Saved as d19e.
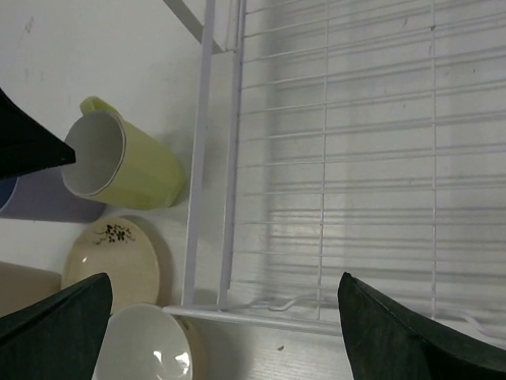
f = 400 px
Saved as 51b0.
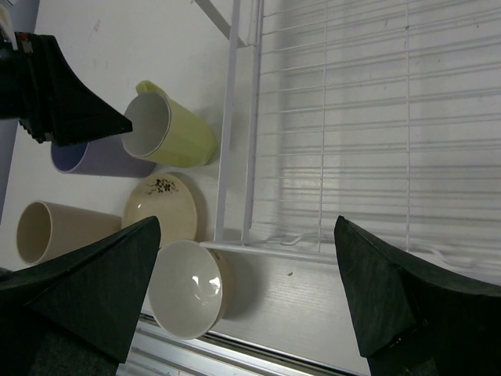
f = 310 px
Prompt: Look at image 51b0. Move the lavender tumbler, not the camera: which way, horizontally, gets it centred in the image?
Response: Right

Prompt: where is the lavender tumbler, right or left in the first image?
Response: Left

